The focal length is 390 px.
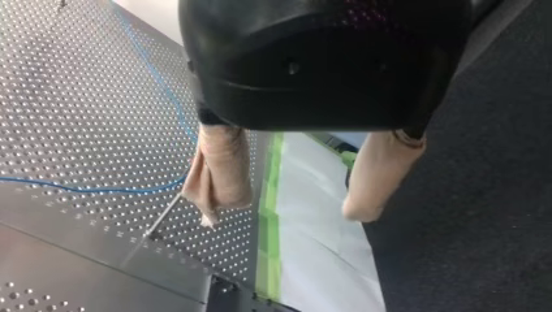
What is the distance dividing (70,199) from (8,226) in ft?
0.30

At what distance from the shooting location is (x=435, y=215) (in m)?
0.93

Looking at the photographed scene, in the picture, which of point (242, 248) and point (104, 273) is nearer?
point (104, 273)

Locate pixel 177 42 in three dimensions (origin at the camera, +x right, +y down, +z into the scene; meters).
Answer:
(-0.283, -0.347, 1.090)

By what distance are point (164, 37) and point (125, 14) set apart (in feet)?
0.35

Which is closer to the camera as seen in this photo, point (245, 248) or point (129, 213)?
point (129, 213)

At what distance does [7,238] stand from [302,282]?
48.2 centimetres

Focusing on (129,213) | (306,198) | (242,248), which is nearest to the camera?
(129,213)

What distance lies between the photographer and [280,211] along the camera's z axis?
859 millimetres

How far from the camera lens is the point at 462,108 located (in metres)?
0.99

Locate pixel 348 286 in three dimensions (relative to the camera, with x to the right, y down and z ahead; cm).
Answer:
(14.4, 25.1, 84.0)

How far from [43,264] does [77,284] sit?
1.79 inches

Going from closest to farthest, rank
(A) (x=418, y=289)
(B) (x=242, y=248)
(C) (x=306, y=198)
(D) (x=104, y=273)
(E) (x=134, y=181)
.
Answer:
(D) (x=104, y=273) < (E) (x=134, y=181) < (B) (x=242, y=248) < (A) (x=418, y=289) < (C) (x=306, y=198)

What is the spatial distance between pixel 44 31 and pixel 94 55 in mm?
94

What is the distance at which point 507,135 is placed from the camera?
871 millimetres

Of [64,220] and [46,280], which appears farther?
[64,220]

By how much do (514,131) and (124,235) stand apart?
2.647ft

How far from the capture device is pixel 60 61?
73.5 cm

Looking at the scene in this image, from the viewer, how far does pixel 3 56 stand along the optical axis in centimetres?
65.4

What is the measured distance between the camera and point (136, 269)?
54.8 cm

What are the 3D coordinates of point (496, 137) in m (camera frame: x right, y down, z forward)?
(0.484, -0.070, 0.890)

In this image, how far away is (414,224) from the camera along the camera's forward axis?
3.165 feet

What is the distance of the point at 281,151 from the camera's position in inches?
41.22
